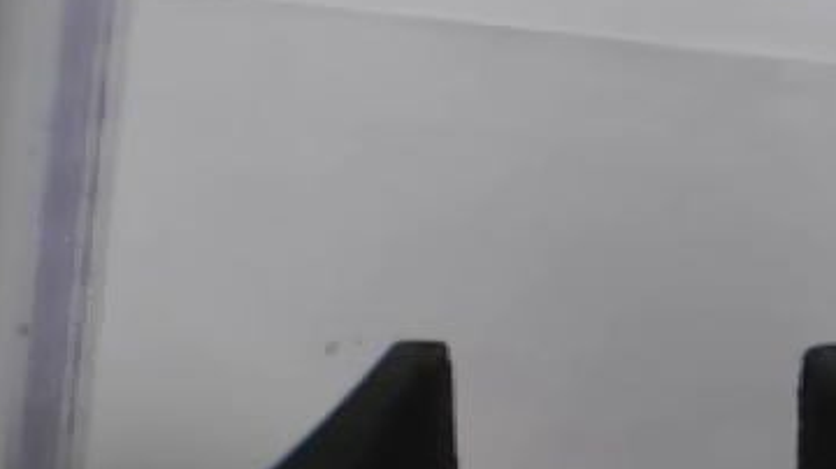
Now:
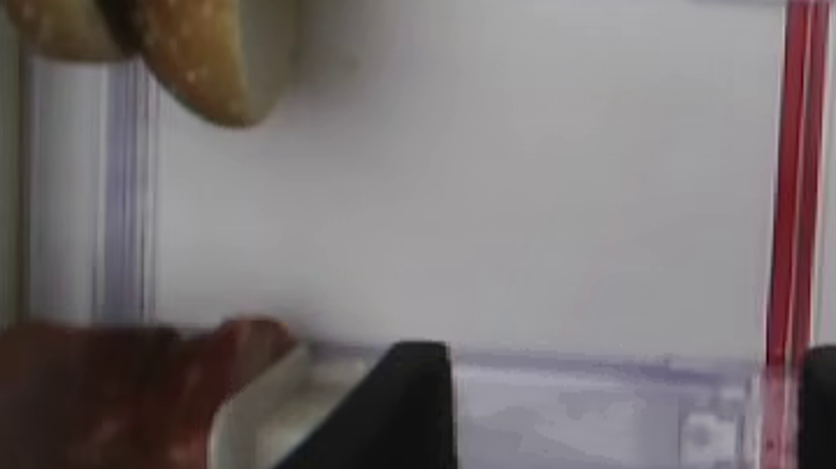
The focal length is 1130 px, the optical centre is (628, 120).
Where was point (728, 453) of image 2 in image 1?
out of view
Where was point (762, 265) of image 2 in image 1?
out of view
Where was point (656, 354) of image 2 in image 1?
out of view
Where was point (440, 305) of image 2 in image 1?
out of view
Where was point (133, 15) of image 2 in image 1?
out of view
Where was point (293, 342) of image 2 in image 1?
out of view
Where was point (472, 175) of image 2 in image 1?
out of view
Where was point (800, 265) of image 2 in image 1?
out of view
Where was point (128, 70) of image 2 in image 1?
out of view
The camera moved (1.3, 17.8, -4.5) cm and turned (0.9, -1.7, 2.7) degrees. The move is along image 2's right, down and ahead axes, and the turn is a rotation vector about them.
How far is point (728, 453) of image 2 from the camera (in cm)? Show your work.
Same point in image 1: out of view, so can't triangulate
Depth: about 27.8 cm
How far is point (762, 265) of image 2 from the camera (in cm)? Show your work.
Same point in image 1: out of view, so can't triangulate
Depth: about 27.5 cm
